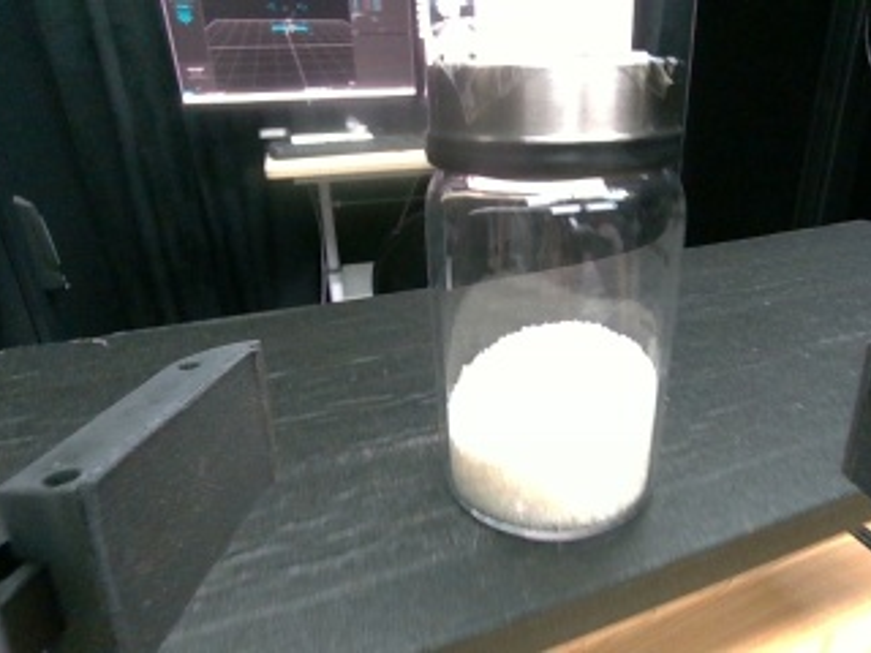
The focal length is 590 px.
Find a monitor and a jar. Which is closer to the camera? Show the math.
Monitor: pixel (262, 50), depth ≈ 165.0 cm
Jar: pixel (556, 208), depth ≈ 11.6 cm
Depths: 11.6 < 165.0
Closer: jar
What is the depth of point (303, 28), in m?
1.677
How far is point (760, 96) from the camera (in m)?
1.304
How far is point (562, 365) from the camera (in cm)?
12.9
